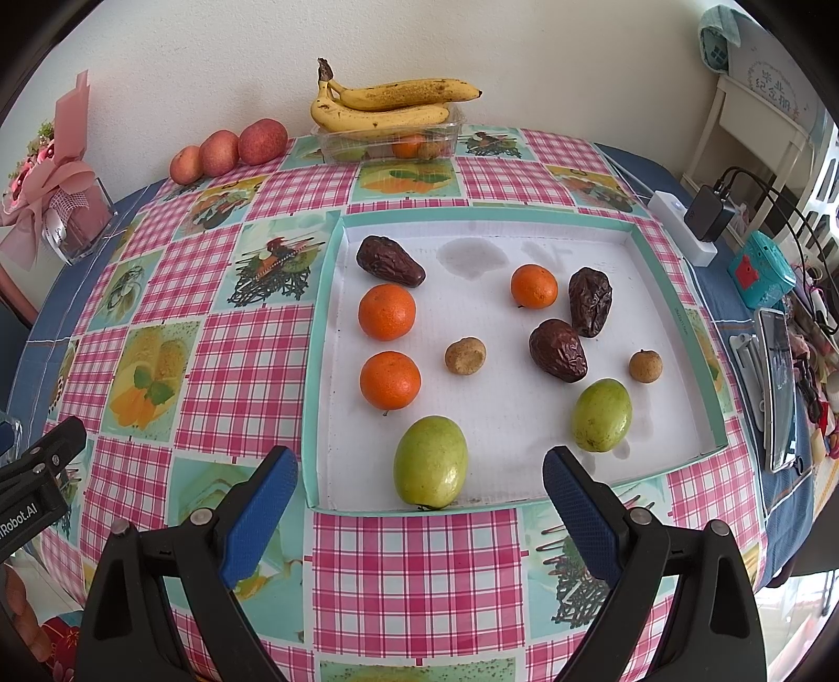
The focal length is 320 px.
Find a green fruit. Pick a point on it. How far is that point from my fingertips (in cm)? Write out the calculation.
Where the fingertips would meet: pixel (420, 449), depth ≈ 12.9 cm
Green fruit: pixel (432, 455), depth ≈ 15.6 cm
Ahead = object depth − fingertip depth = 15.6 − 12.9 = 2.7 cm
Right of the fingertips ≈ 0.6 cm
Down from the fingertips ≈ 1.1 cm
Total distance = √(ahead² + right² + down²) = √(2.7² + 0.6² + 1.1²) = 3.0 cm
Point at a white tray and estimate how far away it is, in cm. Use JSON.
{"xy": [511, 411], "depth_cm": 20.1}
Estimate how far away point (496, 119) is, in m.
0.410
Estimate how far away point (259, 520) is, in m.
0.075
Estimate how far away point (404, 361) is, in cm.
18.8
